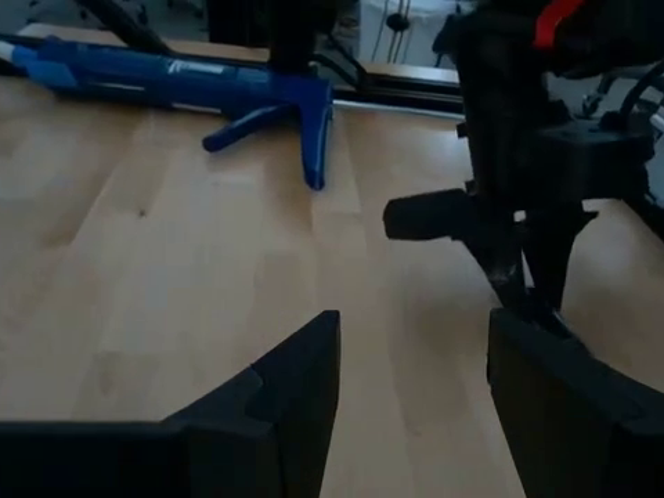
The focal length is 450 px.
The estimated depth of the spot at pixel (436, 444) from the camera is 240 millimeters.
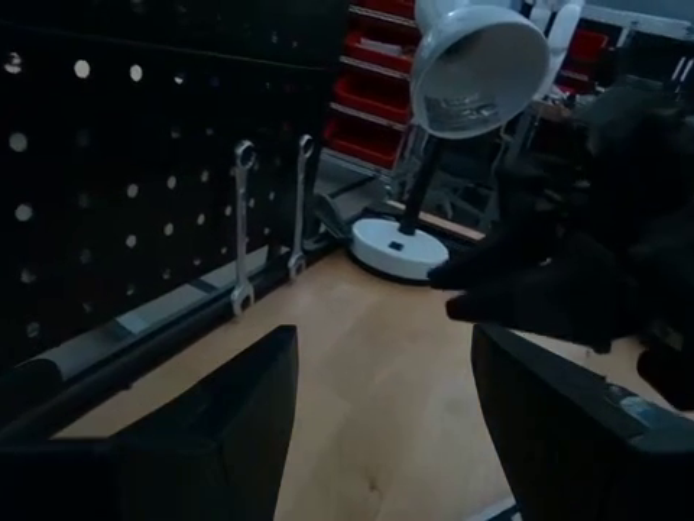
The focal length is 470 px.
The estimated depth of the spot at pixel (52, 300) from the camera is 241 millimeters.
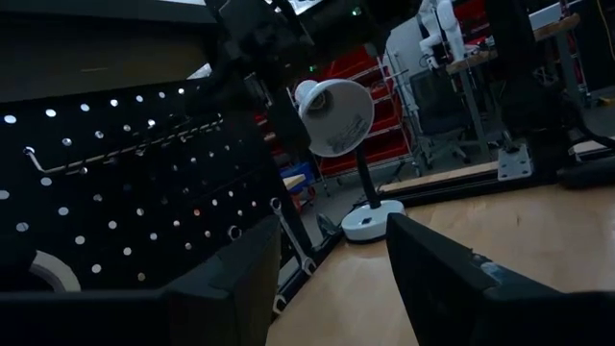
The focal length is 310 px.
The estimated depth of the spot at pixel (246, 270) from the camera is 66 millimeters.
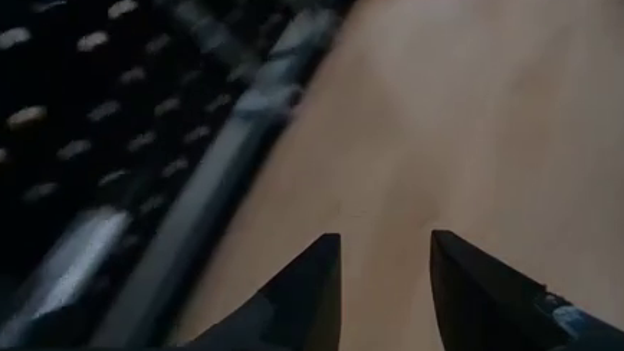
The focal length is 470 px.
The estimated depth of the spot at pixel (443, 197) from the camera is 275 millimeters.
